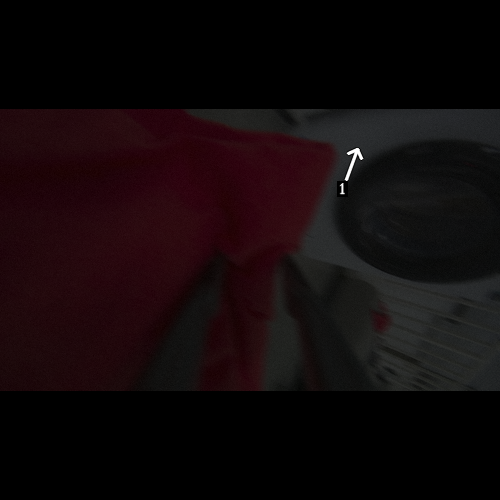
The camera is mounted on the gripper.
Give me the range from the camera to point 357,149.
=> Maybe 41.9 cm.
